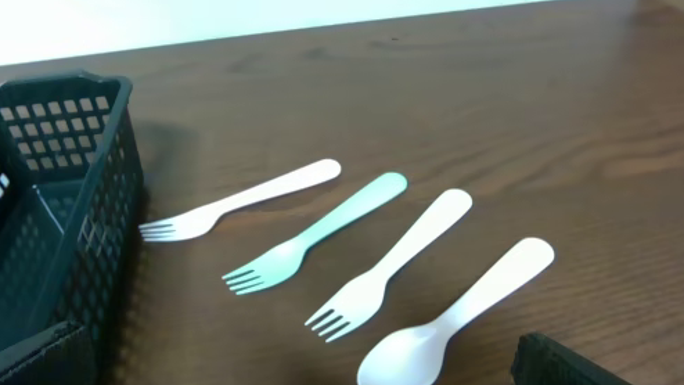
**What's the depth to point 405,219 in mm?**
326 mm

**how far away is point 231,265 from the camera in this shot
In mm, please.**
293 mm

**Give me the depth of point 445,129. In mm, please.**
410 mm

**Determine whether point 338,200 is positioned farther from the camera than point 472,57. (yes/no)**
no

**Tell me the distance from the viewpoint to point 339,362. In mm, please.**
244 mm

**Find out if point 46,225 is farther than 700 mm from the camera
(yes/no)**
no

**What distance is there between point 445,129 and point 46,225 in mm?**
338 mm

